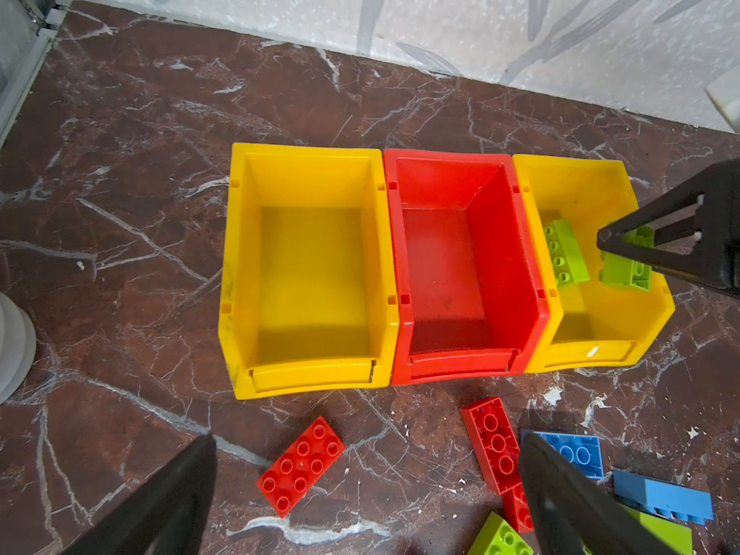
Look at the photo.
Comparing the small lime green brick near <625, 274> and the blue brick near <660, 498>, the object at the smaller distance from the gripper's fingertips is the small lime green brick.
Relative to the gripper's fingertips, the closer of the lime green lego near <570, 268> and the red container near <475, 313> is the red container.
